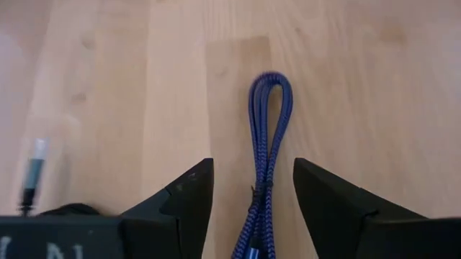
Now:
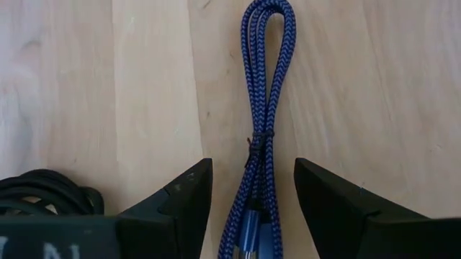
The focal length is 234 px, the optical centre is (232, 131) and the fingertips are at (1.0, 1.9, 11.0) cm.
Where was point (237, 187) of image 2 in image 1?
[240, 228]
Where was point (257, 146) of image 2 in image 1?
[259, 193]
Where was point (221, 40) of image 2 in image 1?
[232, 103]
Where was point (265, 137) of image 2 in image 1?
[265, 186]
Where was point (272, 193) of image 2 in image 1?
[270, 234]
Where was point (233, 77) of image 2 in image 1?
[241, 134]
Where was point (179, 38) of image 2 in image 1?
[198, 98]
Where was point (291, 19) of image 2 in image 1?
[288, 91]
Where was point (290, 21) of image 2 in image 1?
[288, 94]
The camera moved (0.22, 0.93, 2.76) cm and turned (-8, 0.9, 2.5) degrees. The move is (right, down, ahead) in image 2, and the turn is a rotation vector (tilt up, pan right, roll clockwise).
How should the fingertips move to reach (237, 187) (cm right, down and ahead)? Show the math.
Same point in image 1: (240, 228)
Lens distortion: small
With the camera's turn undone = (240, 228) rotated by (8, -0.9, -2.5) degrees = (239, 191)
Parallax in y = 191 - 187 = 4 px, too small to triangulate
Estimated depth ≈ 11.5 cm
Right of the camera = (x - centre x) * depth / focal length = (237 - 232) * 11.5 / 234 = 0.2 cm
Down from the camera = (y - centre y) * depth / focal length = (187 - 131) * 11.5 / 234 = 2.8 cm
From the fingertips = (right, down, depth) - fingertips = (0.2, 2.8, 11.5) - (1.0, 1.9, 11.0) = (-0.8, 0.9, 0.5) cm
Is that point where the fingertips would close? yes
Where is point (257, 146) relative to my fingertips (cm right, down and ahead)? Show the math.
Same point in image 1: (259, 193)
Lens distortion: small
With the camera's turn undone = (259, 193) rotated by (8, -0.9, -2.5) degrees = (257, 158)
Parallax in y = 158 - 146 = 12 px
Pixels from centre = 158 - 131 = 27 px
Depth = (focal length * move down - pixels from centre * move ahead) / parallax = (234 * 0.93 - 27 * 2.76) / 12 = (217.62 - 74.52) / 12 = 143.1 / 12 = 11.9 cm
Right of the camera = (x - centre x) * depth / focal length = (257 - 232) * 11.9 / 234 = 1.3 cm
Down from the camera = (y - centre y) * depth / focal length = (146 - 131) * 11.9 / 234 = 0.8 cm
From the fingertips = (right, down, depth) - fingertips = (1.3, 0.8, 11.9) - (1.0, 1.9, 11.0) = (0.3, -1.1, 0.9) cm
Is that point where the fingertips would close? maybe
